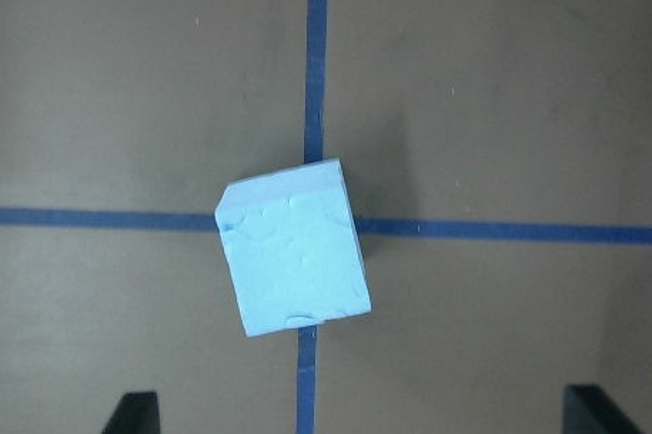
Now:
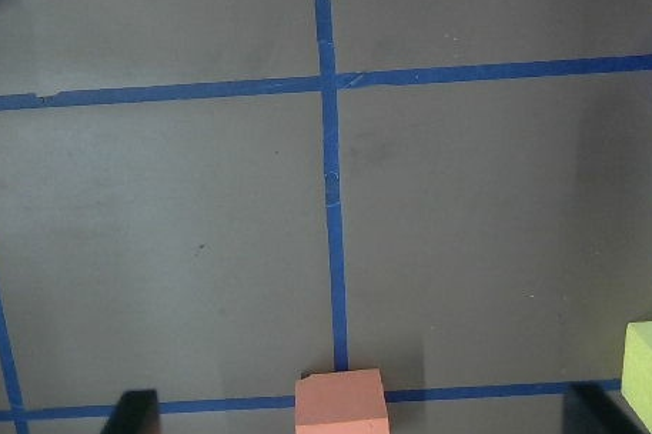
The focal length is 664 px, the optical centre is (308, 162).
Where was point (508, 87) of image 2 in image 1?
[526, 251]
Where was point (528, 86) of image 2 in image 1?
[550, 251]
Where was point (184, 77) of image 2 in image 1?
[140, 204]
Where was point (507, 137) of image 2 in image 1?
[520, 309]
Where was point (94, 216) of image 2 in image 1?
[15, 356]
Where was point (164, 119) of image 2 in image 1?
[111, 250]
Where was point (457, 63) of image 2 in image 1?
[467, 217]
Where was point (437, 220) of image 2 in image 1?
[429, 398]
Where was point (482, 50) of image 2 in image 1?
[499, 205]
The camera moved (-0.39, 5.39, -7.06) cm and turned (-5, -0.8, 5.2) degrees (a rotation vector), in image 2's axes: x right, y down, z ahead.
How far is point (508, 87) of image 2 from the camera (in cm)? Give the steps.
In image 1: (526, 251)
Lens distortion: small
With the camera's turn undone = (526, 251) rotated by (5, 0.8, -5.2) degrees = (539, 172)
Shift in y = 172 − 87 = 85 px
Pixels from centre = 172 − 162 = 10 px
Depth = (focal length × move down − pixels from centre × move ahead) / shift = (664 × 5.39 − 10 × (-7.06)) / 85 = (3578.96 − (-70.6)) / 85 = 3649.56 / 85 = 42.9 cm
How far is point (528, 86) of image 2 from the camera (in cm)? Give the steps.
In image 1: (550, 251)
Lens distortion: small
With the camera's turn undone = (550, 251) rotated by (5, 0.8, -5.2) degrees = (563, 170)
Shift in y = 170 − 86 = 84 px
Pixels from centre = 170 − 162 = 8 px
Depth = (focal length × move down − pixels from centre × move ahead) / shift = (664 × 5.39 − 8 × (-7.06)) / 84 = (3578.96 − (-56.48)) / 84 = 3635.44 / 84 = 43.3 cm
